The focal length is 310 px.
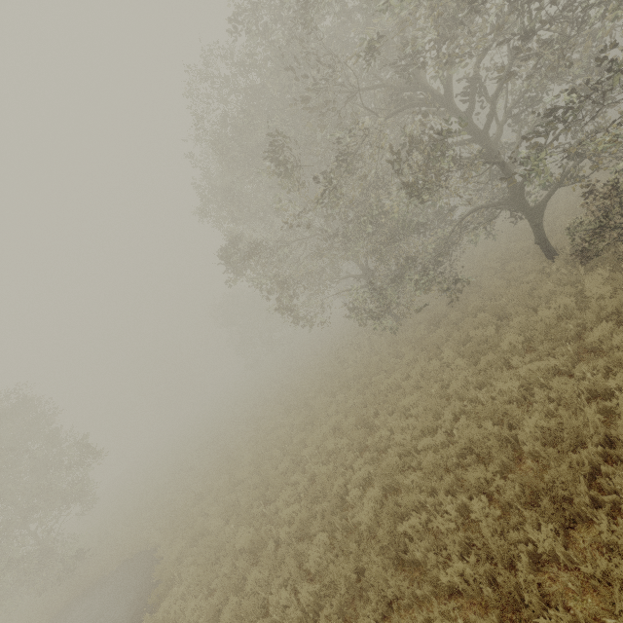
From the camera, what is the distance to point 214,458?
770 inches

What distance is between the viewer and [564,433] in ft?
18.3

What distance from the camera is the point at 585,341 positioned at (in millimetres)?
7633

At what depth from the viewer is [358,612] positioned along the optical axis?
5.61m

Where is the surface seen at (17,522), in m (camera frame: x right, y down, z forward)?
(-15.09, 10.80, 15.96)

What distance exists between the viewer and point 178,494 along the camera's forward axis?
19312 mm

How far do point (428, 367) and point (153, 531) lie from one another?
15.8 metres

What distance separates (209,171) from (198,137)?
350cm

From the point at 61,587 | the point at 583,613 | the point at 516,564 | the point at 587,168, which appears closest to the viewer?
the point at 583,613

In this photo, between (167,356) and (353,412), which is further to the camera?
(167,356)

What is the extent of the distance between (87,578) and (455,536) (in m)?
20.4

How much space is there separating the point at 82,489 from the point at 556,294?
27.1 metres

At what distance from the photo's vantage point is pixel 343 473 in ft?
31.0

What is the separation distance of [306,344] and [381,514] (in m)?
33.7

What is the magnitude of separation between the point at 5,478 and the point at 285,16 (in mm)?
27049

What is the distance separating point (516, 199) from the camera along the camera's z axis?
12164mm

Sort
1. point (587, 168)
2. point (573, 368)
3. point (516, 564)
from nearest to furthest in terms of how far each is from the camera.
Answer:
1. point (516, 564)
2. point (573, 368)
3. point (587, 168)

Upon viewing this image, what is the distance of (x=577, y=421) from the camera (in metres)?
5.64

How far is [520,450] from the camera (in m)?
6.47

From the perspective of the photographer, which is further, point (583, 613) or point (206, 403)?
point (206, 403)

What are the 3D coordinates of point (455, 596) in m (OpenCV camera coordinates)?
(2.27, 4.50, 4.92)

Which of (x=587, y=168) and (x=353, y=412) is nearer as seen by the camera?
(x=353, y=412)

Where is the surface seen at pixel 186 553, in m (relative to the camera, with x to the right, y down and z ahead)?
(-4.56, 8.83, 11.37)
